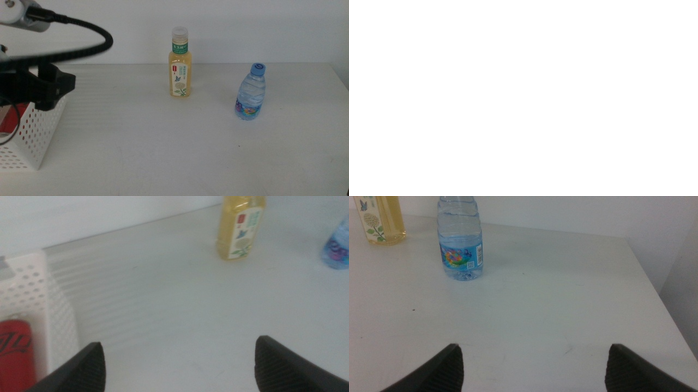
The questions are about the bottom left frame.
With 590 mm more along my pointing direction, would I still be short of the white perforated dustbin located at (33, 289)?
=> Nope
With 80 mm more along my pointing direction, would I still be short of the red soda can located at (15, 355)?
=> Yep
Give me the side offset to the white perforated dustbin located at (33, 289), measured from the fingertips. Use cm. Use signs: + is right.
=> -22.2
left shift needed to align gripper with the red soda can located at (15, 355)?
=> Yep
